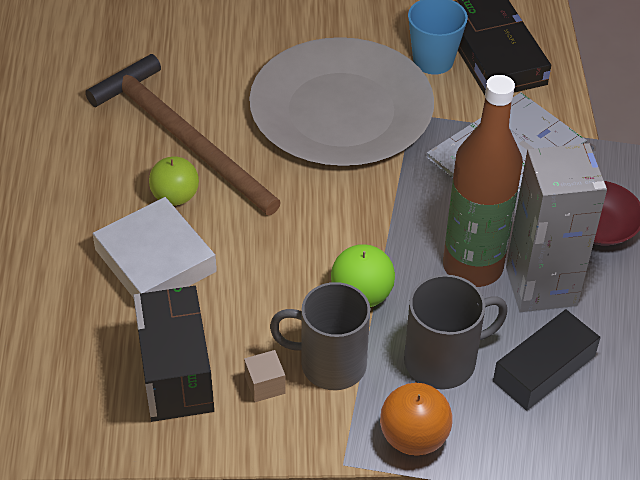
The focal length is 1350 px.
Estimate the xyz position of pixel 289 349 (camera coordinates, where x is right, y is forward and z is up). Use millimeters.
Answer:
(-36, 1588, -129)

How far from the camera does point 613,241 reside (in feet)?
5.460

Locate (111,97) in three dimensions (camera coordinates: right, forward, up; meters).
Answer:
(-0.285, 1.849, 0.195)

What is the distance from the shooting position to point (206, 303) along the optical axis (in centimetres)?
163.1

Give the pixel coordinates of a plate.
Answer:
[341,101]

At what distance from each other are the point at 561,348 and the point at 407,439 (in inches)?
8.81

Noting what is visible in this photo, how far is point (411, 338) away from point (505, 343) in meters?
0.140

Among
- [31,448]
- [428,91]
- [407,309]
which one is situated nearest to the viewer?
[31,448]

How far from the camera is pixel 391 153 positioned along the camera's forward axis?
1.766m

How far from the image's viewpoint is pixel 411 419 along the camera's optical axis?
4.744 ft

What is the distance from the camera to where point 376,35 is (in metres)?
1.951

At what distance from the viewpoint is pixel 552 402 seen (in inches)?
60.75

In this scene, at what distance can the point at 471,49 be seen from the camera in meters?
1.877

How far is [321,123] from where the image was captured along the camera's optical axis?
5.996 ft

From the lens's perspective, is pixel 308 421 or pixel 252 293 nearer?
pixel 308 421

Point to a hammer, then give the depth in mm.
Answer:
[180,128], 1790 mm

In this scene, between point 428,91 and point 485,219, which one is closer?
point 485,219

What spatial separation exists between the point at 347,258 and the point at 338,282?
7.6cm

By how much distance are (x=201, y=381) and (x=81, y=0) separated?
758mm
